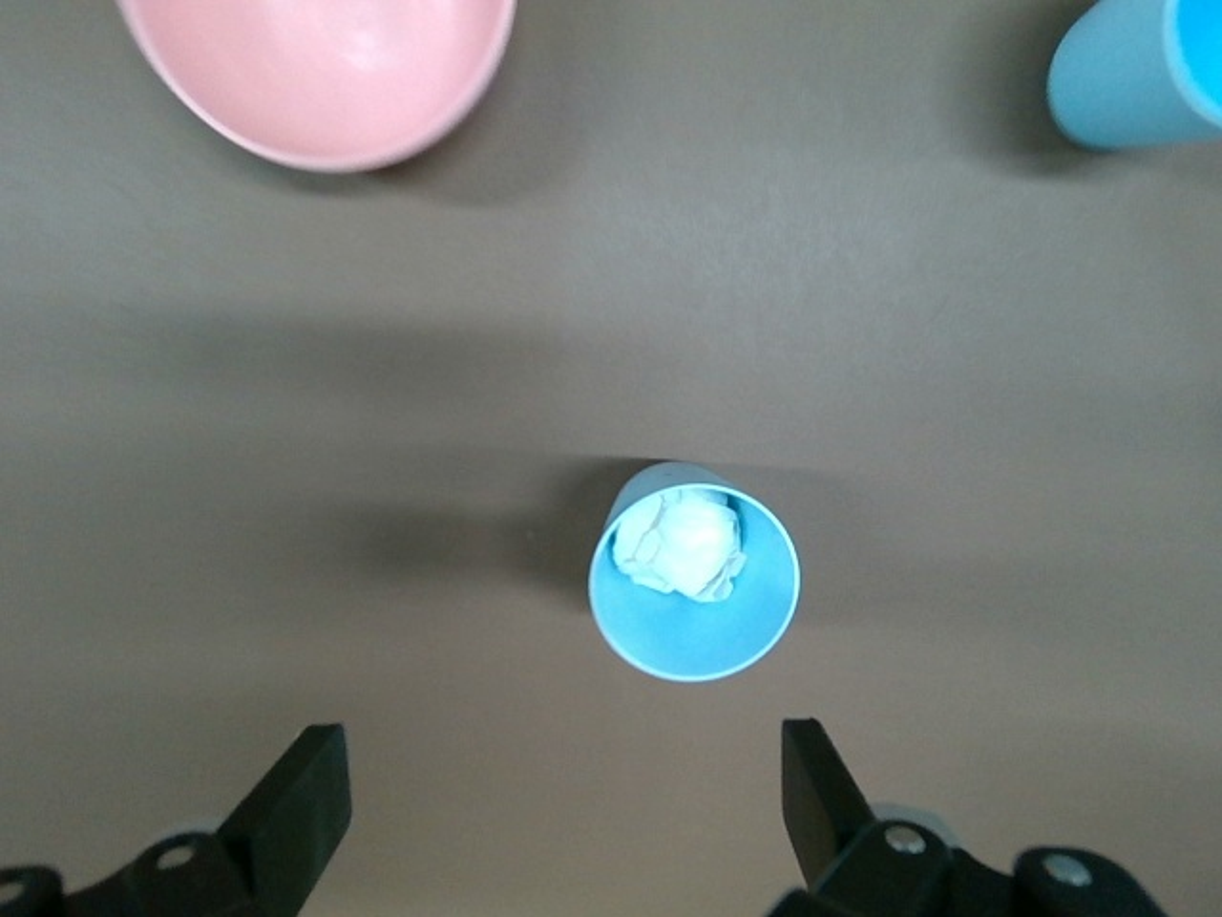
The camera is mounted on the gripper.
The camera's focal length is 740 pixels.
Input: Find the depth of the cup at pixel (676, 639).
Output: 301mm
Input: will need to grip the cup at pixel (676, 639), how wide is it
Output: 85mm
